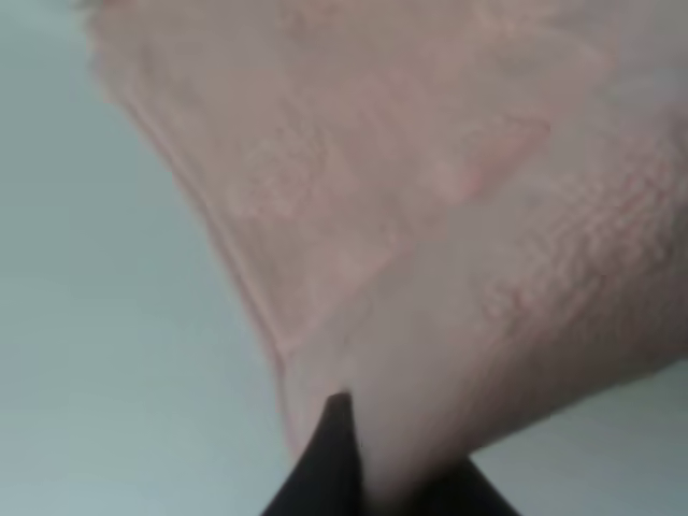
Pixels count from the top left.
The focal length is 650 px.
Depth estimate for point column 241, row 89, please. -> Around 216 millimetres.
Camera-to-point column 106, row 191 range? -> I'd say 218 millimetres.
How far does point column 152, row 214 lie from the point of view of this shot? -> Roughly 214 millimetres from the viewpoint.
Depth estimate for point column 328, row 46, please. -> 211 millimetres, roughly.
